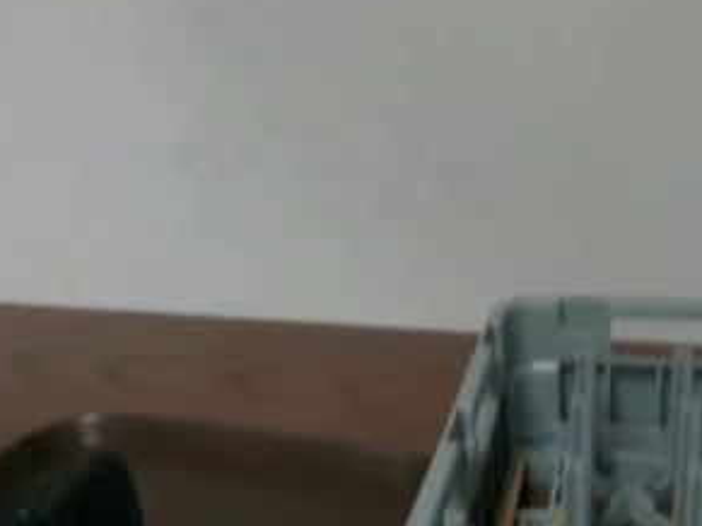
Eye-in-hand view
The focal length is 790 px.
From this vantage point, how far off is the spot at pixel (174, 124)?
approx. 709 millimetres
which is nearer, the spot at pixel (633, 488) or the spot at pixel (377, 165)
the spot at pixel (633, 488)
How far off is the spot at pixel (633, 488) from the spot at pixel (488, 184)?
approx. 283 millimetres
